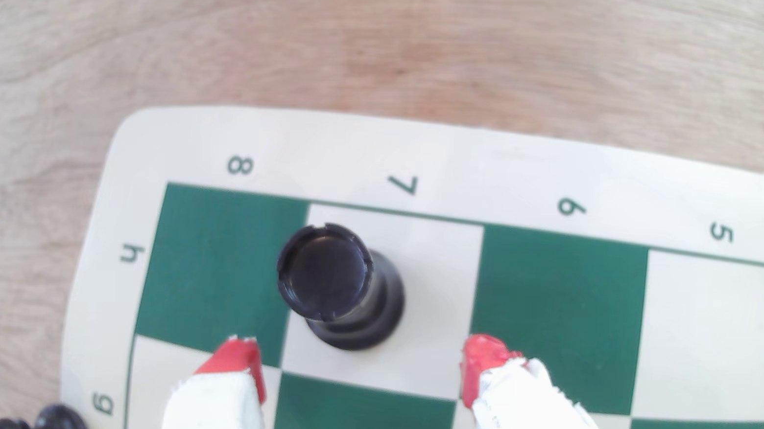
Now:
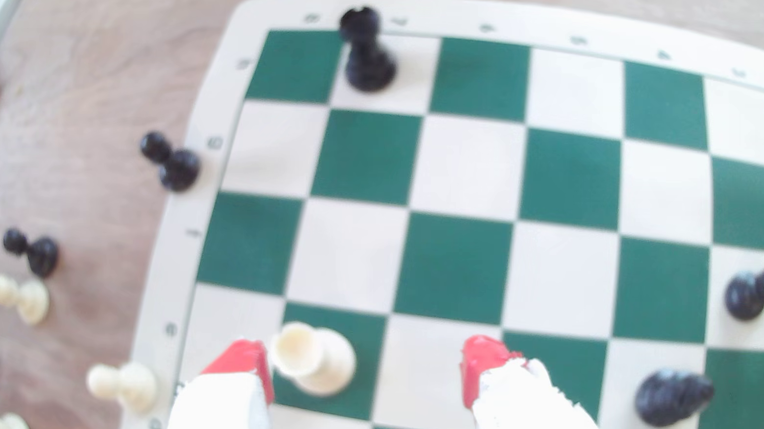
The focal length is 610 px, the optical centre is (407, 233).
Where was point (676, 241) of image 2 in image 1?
out of view
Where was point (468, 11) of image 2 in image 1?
[536, 163]
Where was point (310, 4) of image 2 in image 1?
[237, 132]
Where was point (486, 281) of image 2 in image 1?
out of view
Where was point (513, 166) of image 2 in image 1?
out of view
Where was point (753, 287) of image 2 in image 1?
out of view
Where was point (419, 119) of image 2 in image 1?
[443, 411]
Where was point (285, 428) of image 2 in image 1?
out of view
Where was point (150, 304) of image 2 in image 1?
out of view
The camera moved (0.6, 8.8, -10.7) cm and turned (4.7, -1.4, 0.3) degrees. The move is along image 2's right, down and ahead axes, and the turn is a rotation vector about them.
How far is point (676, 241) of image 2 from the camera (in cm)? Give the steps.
In image 1: out of view, so can't triangulate
Depth ≈ 19.7 cm
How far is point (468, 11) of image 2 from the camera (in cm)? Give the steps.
In image 1: (536, 163)
Lens distortion: too large to triangulate
Depth ≈ 23.7 cm
